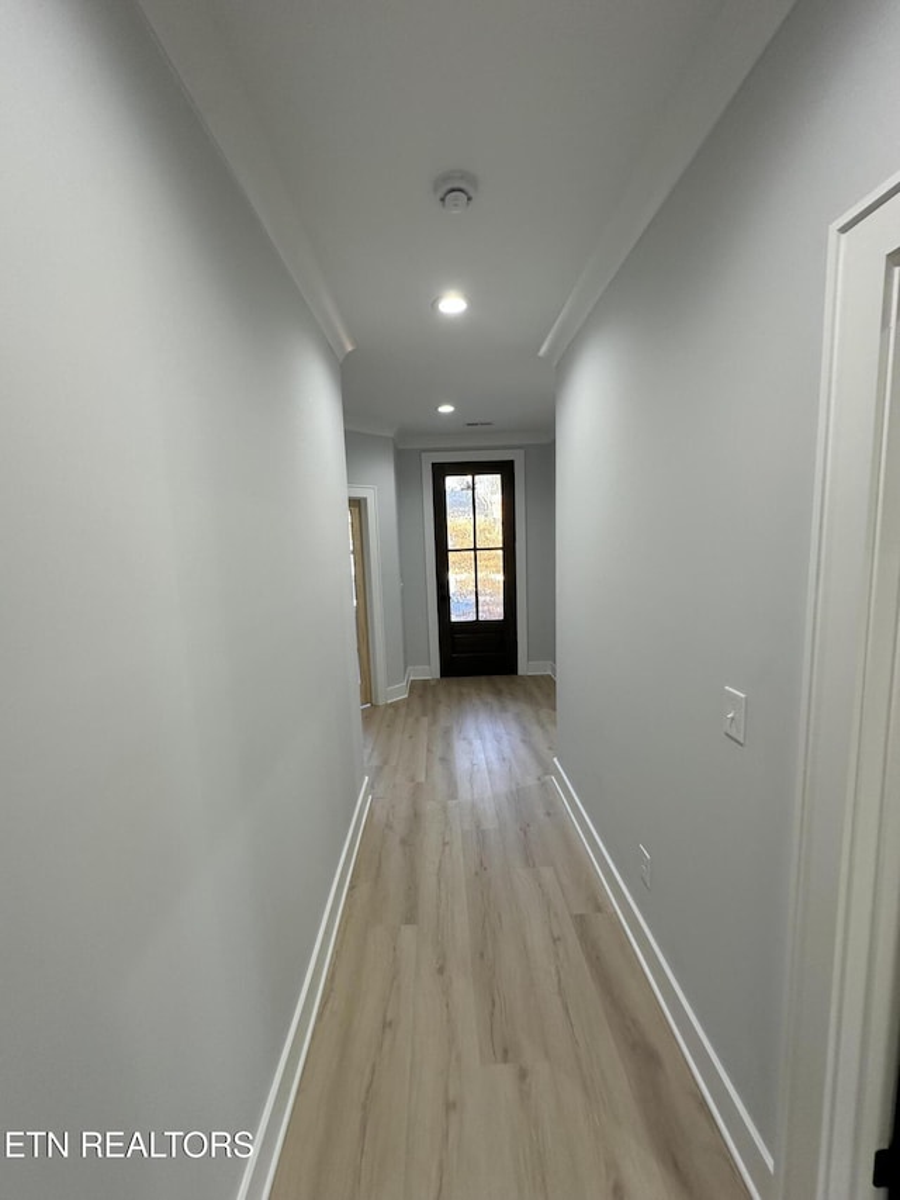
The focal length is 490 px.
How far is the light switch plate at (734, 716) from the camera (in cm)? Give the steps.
Opposite edges: (735, 688), (734, 743)
True span: about 12.8 cm
Span in pixels = sqrt((735 - 734)^2 + (743 - 688)^2) = 55 px
Depth = focal length * true span / span in pixels = 490 * 12.8 / 55 = 114.0 cm
